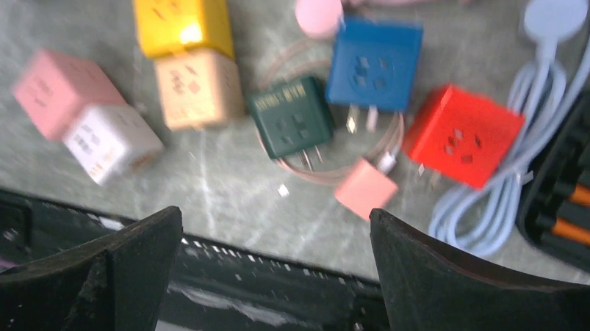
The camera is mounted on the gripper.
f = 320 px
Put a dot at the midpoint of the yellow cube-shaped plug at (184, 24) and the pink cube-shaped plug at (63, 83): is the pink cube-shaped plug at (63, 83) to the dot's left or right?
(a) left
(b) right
a
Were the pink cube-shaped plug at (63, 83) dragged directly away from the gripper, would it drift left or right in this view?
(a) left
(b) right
a
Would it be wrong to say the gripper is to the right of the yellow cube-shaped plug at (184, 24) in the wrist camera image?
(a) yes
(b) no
b
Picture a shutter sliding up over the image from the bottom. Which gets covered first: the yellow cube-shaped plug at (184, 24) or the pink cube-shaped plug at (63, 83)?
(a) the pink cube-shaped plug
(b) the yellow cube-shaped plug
a
